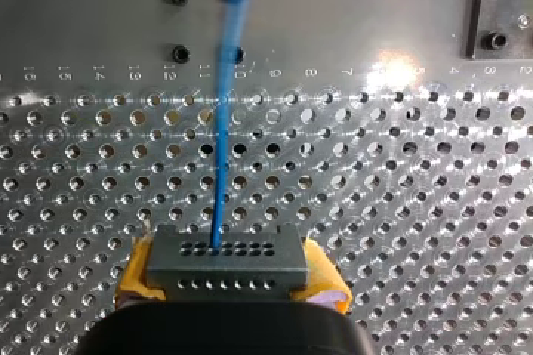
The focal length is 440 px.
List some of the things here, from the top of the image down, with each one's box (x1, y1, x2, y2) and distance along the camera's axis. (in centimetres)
1. black screw: [483, 31, 508, 50], 24.1 cm
2. black screw: [172, 44, 190, 64], 25.0 cm

